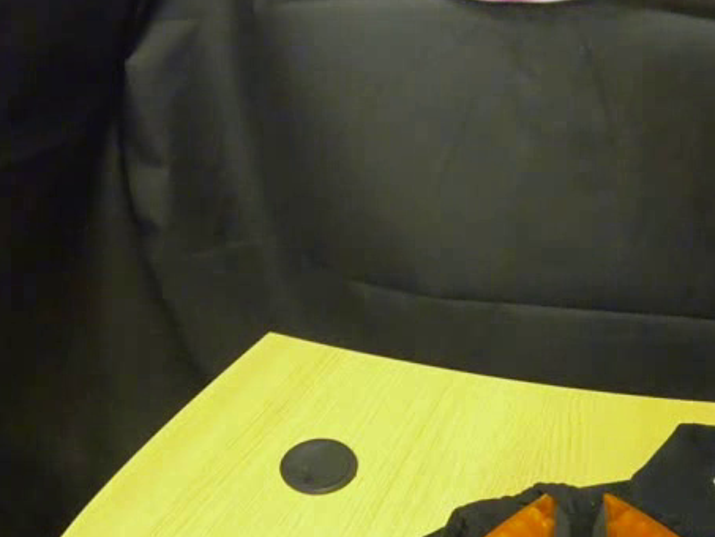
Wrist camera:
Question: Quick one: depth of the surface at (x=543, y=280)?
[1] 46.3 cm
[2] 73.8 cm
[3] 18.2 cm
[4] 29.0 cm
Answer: [1]

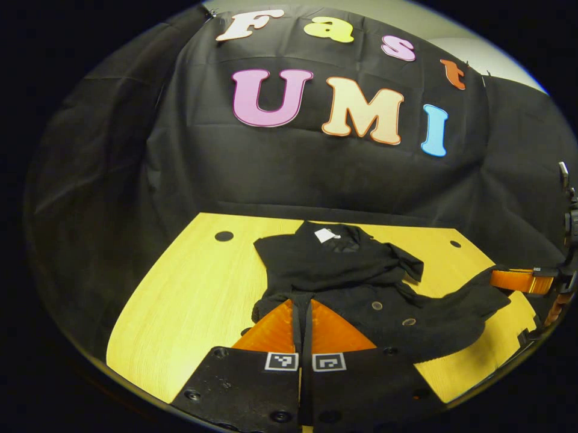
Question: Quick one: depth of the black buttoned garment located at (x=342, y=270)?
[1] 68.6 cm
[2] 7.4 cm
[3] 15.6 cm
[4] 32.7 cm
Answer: [4]

